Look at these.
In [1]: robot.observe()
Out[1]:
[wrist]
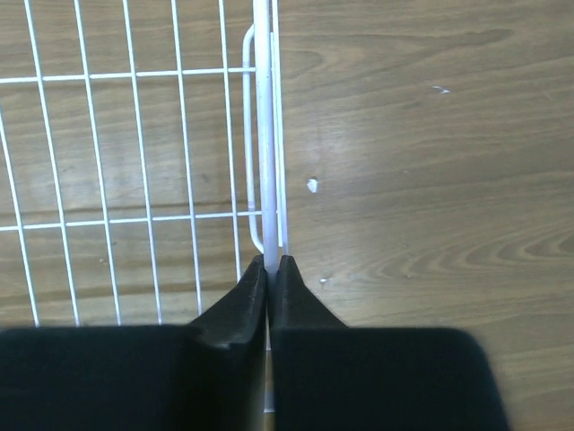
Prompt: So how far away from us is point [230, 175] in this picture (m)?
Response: Approx. 0.257 meters

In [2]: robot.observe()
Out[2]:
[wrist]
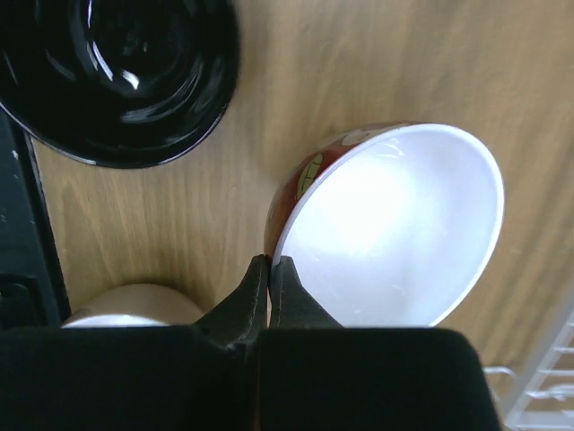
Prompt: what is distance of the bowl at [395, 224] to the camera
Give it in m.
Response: Approx. 0.188 meters

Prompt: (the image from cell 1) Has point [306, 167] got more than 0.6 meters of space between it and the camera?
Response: No

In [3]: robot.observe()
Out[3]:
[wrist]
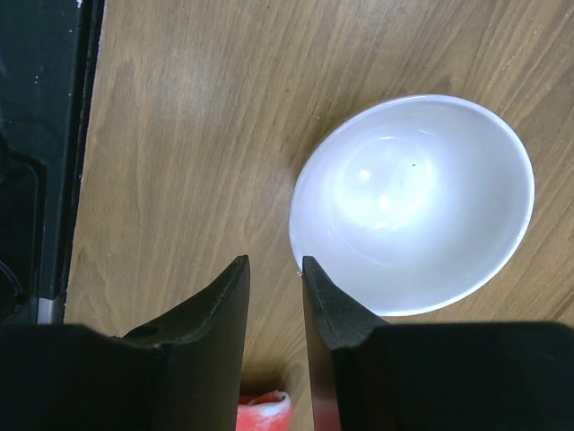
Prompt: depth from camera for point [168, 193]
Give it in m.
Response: Approx. 0.228 meters

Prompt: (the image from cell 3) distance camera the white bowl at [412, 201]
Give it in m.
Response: Approx. 0.221 meters

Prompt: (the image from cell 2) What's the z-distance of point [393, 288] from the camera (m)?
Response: Approx. 0.192 meters

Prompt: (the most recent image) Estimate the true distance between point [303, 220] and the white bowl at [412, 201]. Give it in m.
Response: Approx. 0.074 meters

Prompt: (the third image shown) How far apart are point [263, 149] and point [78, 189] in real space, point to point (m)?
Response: Approx. 0.125 meters

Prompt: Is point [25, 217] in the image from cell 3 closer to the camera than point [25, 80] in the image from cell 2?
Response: No

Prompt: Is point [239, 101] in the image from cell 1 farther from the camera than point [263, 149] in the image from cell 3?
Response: Yes

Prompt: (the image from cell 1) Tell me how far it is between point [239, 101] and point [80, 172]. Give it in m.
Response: Approx. 0.125 meters

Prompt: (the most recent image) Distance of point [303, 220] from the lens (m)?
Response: Approx. 0.199 meters

